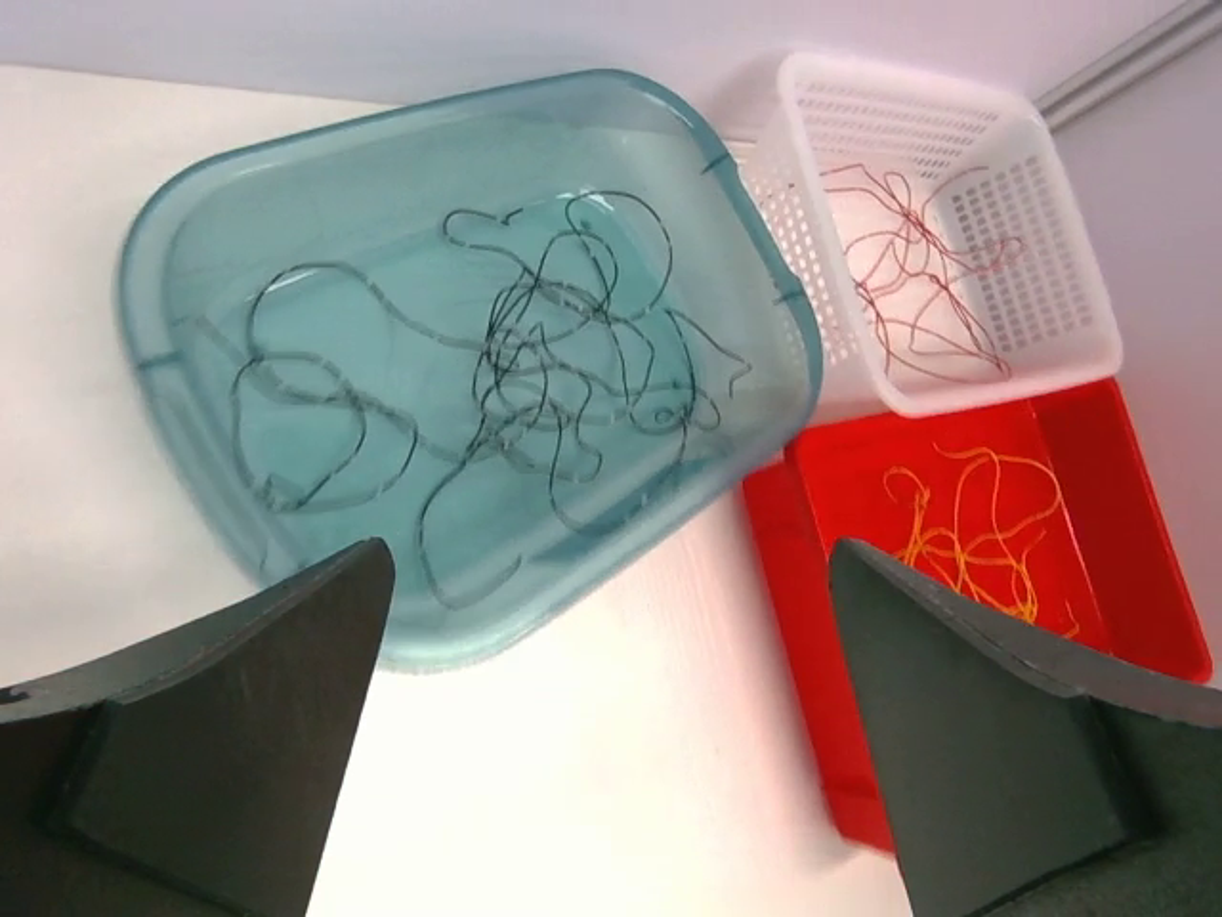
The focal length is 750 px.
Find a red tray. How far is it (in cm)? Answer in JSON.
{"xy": [1104, 568], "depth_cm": 72.0}
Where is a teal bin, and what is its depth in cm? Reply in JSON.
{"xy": [493, 329], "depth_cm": 46.6}
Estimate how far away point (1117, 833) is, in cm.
6.4
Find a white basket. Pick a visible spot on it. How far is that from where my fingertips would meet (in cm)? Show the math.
Where the fingertips would meet: pixel (606, 556), depth ≈ 14.9 cm
White basket: pixel (919, 125), depth ≈ 65.0 cm
Ahead = object depth − fingertip depth = 65.0 − 14.9 = 50.1 cm
Right of the fingertips ≈ 26.8 cm
Down from the fingertips ≈ -31.9 cm
Total distance = √(ahead² + right² + down²) = √(50.1² + 26.8² + (-31.9)²) = 65.2 cm
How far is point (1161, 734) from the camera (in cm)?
5.9
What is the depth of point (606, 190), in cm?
52.9
